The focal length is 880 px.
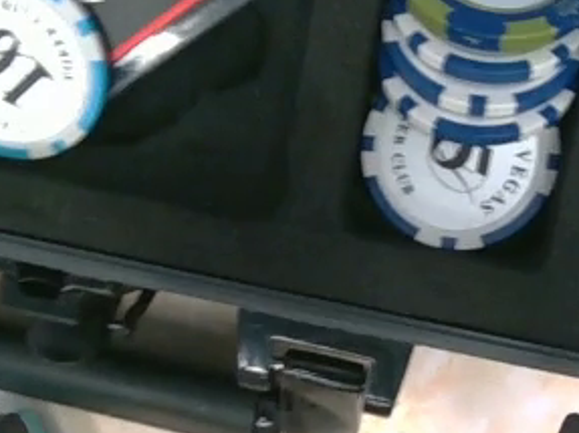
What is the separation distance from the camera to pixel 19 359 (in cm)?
22.4

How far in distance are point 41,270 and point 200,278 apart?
0.121 feet

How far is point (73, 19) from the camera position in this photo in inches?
7.10

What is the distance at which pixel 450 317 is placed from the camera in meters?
0.168

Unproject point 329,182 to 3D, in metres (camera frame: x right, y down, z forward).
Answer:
(0.008, -0.006, 0.173)

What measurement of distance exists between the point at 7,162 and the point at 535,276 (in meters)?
0.113

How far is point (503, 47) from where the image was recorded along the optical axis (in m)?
0.165

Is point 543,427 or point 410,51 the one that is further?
point 543,427

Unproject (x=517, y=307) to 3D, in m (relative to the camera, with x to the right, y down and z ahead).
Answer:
(0.044, 0.018, 0.167)

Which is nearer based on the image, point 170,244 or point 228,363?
point 170,244

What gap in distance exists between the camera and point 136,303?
0.676 feet

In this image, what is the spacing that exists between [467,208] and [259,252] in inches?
1.66

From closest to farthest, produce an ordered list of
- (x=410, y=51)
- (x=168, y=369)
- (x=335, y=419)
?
(x=410, y=51) < (x=335, y=419) < (x=168, y=369)

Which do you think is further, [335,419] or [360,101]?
[335,419]

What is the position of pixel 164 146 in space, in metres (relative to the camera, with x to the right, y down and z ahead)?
(-0.026, -0.014, 0.187)

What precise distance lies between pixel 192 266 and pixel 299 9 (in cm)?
5.6

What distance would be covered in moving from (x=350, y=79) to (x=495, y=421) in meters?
0.106

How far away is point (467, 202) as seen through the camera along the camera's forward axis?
0.174 m

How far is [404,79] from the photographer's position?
170 millimetres

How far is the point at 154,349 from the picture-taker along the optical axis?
22.5 cm

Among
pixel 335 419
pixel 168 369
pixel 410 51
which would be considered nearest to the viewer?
pixel 410 51

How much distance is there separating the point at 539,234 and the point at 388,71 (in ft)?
0.145

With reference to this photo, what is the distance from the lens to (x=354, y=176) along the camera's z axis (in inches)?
6.87
